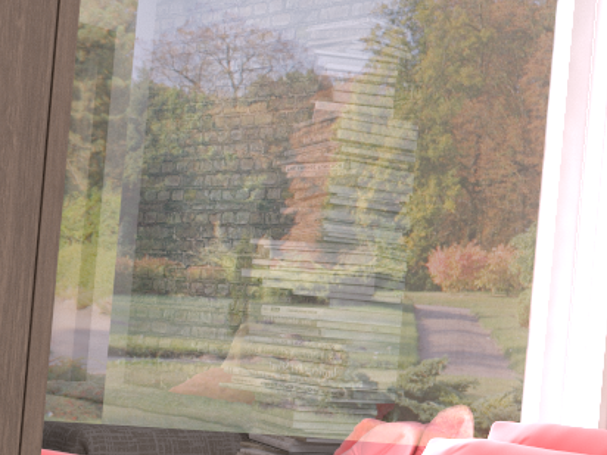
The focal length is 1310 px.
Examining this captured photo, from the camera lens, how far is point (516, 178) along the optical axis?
2.75 meters

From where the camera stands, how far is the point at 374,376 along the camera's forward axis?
2567 mm

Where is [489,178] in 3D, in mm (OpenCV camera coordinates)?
(388, -102, 2713)

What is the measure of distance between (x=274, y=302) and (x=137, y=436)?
36cm

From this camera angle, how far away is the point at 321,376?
251cm

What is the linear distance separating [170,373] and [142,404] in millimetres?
75

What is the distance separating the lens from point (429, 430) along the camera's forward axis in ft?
8.62

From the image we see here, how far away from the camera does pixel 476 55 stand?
8.86ft

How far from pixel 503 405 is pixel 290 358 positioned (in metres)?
0.52

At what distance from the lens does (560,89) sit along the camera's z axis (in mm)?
2809

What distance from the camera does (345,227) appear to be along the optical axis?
8.35 feet

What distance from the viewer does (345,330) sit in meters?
2.54

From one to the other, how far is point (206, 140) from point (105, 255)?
11.1 inches

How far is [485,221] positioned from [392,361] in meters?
0.36

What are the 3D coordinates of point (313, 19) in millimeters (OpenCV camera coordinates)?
(21, -390, 2519)

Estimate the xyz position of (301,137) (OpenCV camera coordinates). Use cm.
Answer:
(0, -17, 250)

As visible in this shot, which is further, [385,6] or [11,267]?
[385,6]

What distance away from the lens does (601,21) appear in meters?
2.81

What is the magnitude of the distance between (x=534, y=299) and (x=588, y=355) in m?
0.17
